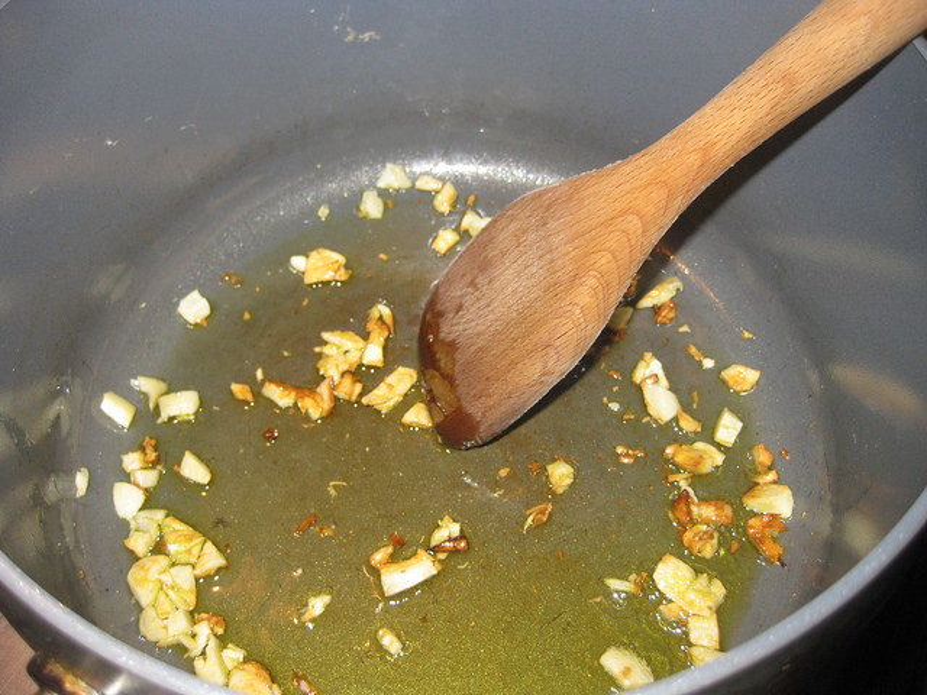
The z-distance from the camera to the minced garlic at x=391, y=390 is 27.4 centimeters.
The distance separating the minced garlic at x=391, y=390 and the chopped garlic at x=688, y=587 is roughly 7.2 centimeters.
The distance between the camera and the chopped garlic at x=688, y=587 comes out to 25.1 centimeters.
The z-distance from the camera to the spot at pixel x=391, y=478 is 26.4 centimeters.
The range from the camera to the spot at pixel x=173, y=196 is 29.6 centimeters.
